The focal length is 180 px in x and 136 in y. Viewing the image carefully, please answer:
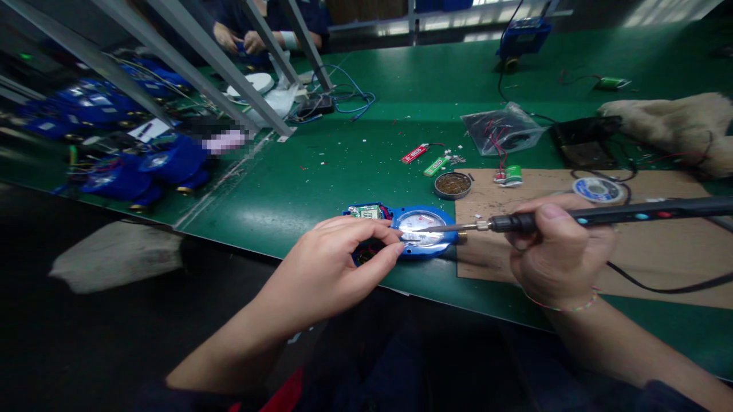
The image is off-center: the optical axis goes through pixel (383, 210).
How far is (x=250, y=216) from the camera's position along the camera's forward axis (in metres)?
0.410

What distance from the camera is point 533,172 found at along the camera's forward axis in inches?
14.02

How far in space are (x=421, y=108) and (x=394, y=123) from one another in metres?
0.109

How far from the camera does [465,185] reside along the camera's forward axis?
0.335 meters

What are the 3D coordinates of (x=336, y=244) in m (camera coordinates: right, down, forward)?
(-0.035, 0.034, 0.133)

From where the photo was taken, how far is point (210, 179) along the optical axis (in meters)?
0.512

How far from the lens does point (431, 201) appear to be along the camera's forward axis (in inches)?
14.04

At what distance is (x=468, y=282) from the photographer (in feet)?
0.885

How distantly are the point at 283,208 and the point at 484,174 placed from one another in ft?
1.477

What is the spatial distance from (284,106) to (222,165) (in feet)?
1.143

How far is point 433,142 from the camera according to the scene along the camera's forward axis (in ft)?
1.458

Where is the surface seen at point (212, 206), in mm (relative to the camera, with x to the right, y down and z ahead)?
(-434, -11, 453)

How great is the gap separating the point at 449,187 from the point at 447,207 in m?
0.049

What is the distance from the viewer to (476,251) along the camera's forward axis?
289 millimetres

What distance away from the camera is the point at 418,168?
40.5 cm

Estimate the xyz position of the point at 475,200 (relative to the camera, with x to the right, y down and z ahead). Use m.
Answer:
(0.177, -0.024, 0.339)
